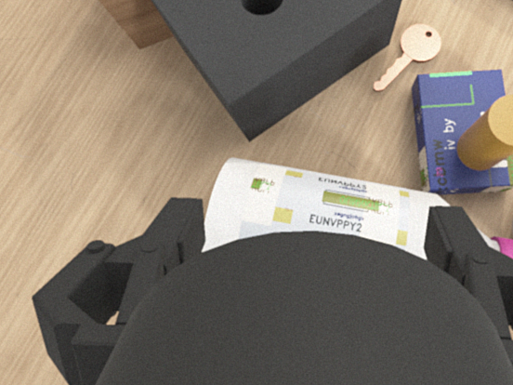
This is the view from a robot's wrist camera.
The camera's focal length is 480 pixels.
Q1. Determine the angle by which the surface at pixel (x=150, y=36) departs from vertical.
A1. 0 degrees.

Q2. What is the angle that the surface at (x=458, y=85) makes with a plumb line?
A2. 90 degrees.

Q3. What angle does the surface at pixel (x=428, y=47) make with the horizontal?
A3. 0 degrees.

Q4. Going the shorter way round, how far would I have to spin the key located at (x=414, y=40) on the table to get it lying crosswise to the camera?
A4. 36 degrees.

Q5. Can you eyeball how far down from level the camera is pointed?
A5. 78 degrees.

